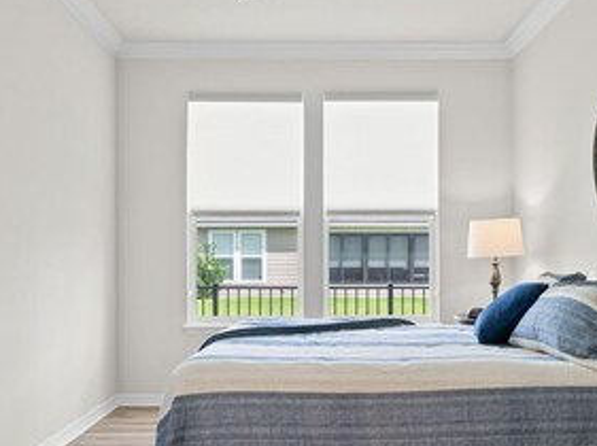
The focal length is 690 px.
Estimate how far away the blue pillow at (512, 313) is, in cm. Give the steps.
Edge pixels: (528, 281), (482, 345)
Physical span ≈ 37.5 cm
Span in pixels = √((528 − 482)² + (345 − 281)²) = 79 px
Distance from the camera = focal length × physical span ÷ span in pixels = 690 × 37.5 ÷ 79 = 327.5 cm
